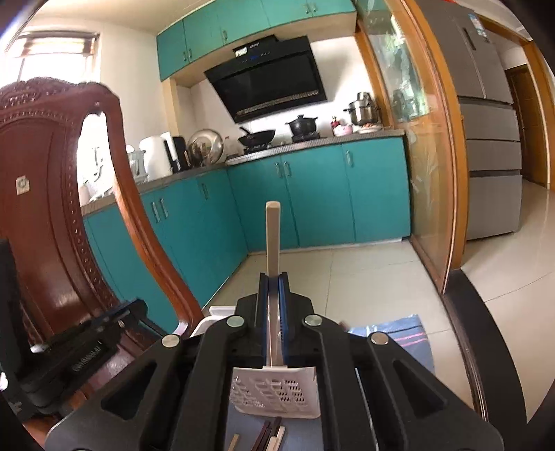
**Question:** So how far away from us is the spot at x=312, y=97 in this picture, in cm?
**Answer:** about 160.9 cm

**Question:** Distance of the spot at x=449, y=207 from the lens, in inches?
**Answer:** about 28.4 in

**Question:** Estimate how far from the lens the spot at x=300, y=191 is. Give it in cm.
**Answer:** about 151.2 cm

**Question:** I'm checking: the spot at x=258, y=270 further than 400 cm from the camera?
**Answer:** no

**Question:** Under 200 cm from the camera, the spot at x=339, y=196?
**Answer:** yes

